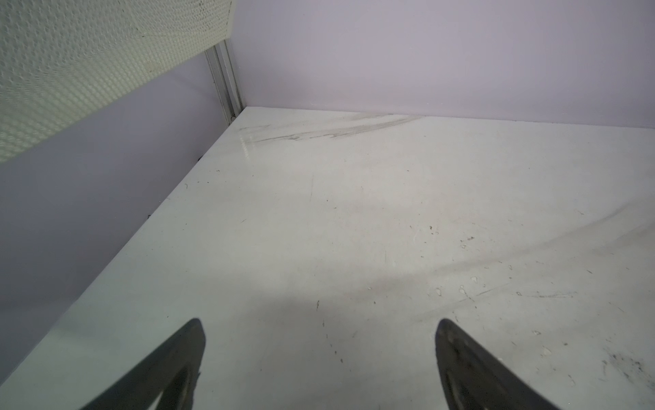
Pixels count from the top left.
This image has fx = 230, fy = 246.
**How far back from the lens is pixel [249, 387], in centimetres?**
14.8

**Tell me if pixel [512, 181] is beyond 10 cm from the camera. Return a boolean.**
true

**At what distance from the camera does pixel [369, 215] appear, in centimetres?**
23.9

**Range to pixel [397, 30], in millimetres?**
334

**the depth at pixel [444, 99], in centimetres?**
37.7

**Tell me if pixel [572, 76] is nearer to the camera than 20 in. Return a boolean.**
true

